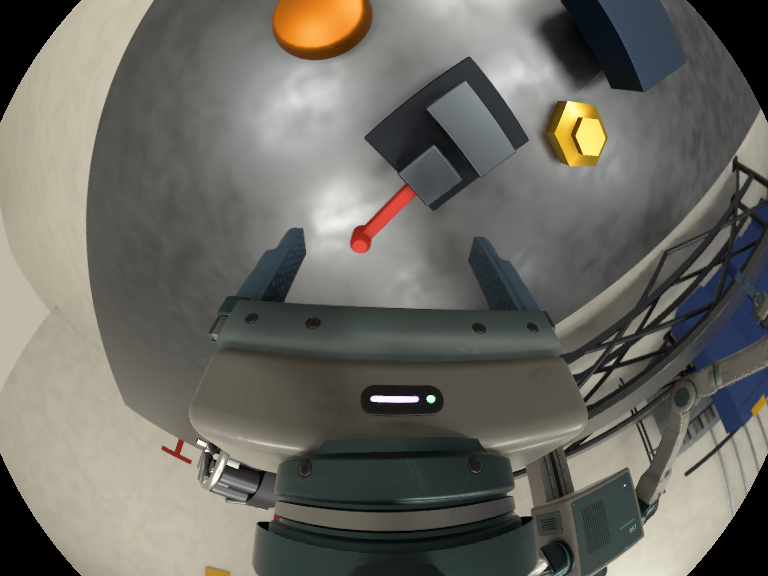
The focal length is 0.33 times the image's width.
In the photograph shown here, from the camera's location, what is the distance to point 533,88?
0.650 feet

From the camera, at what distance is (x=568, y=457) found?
2399 mm

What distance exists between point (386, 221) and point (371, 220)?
1.3 cm

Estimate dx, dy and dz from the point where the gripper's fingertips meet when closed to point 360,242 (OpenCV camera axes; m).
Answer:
(-0.022, -0.008, 0.041)

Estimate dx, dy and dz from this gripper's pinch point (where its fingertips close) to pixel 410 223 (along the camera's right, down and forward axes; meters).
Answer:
(0.031, -0.056, 0.161)

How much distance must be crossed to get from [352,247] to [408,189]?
6.6 centimetres

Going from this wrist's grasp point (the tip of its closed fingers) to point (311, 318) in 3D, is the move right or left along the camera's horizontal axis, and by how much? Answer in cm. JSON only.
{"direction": "left", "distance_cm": 2.5}

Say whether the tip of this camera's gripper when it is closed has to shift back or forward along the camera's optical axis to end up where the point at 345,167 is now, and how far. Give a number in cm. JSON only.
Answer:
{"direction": "forward", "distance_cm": 11.5}

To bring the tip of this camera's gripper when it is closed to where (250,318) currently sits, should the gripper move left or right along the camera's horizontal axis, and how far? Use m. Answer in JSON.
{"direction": "left", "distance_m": 0.045}

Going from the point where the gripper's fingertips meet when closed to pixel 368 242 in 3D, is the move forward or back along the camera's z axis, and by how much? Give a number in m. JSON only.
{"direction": "forward", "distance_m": 0.043}

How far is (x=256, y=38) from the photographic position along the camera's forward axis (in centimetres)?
16.2

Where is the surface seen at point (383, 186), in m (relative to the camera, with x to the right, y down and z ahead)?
(-0.001, -0.124, 0.291)

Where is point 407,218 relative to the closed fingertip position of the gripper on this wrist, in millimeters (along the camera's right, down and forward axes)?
(27, -61, 156)

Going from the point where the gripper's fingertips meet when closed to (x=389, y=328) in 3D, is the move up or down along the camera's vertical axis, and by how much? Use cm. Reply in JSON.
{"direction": "down", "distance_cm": 4.1}

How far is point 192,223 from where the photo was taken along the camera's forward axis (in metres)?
0.311

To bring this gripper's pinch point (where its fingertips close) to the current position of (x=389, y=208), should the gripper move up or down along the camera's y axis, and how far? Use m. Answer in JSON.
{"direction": "up", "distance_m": 0.034}

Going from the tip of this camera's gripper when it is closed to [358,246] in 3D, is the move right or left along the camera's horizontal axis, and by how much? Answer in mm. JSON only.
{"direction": "left", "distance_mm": 24}

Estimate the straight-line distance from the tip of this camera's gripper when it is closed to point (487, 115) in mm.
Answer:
143

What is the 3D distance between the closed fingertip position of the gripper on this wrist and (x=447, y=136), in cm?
11.7
